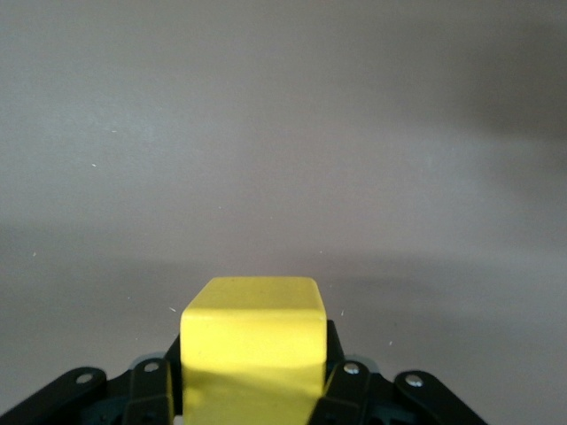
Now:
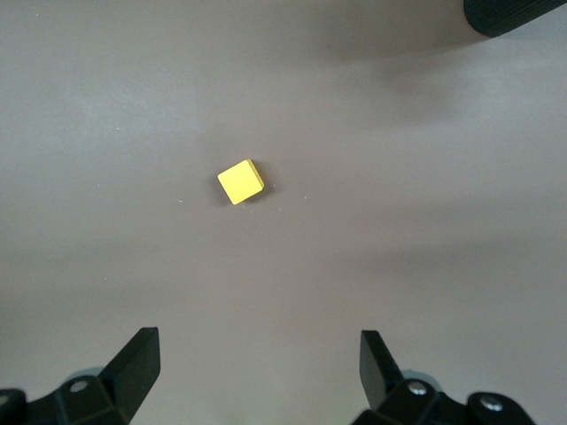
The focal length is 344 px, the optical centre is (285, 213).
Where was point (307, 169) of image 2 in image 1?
[403, 297]
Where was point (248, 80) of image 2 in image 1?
[335, 130]
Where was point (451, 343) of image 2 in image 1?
out of view
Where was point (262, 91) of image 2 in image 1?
[355, 154]
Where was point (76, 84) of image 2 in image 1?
[38, 77]
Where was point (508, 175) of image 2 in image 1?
out of view
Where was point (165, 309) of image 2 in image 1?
out of view
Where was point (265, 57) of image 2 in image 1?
[372, 100]
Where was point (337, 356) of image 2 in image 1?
out of view
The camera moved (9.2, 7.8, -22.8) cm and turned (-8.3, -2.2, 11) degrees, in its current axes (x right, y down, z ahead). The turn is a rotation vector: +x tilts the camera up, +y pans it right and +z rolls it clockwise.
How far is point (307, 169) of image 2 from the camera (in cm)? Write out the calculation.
Match in image 1: (403, 297)
Lens distortion: small
With the camera's turn undone = (403, 297) rotated by (8.3, 2.2, -11) degrees = (425, 222)
Parallax in x = 425 − 307 = 118 px
Pixels from centre = 425 − 285 = 140 px
Depth = (focal length × move right − pixels from centre × move ahead) / parallax = (344 × 9.2 − 140 × (-22.8)) / 118 = (3164.8 − (-3192)) / 118 = 6356.8 / 118 = 53.9 cm
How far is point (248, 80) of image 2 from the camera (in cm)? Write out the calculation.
Match in image 1: (335, 130)
Lens distortion: small
With the camera's turn undone = (335, 130) rotated by (8.3, 2.2, -11) degrees = (329, 65)
Parallax in x = 329 − 248 = 81 px
Pixels from centre = 329 − 285 = 44 px
Depth = (focal length × move right − pixels from centre × move ahead) / parallax = (344 × 9.2 − 44 × (-22.8)) / 81 = (3164.8 − (-1003.2)) / 81 = 4168 / 81 = 51.5 cm
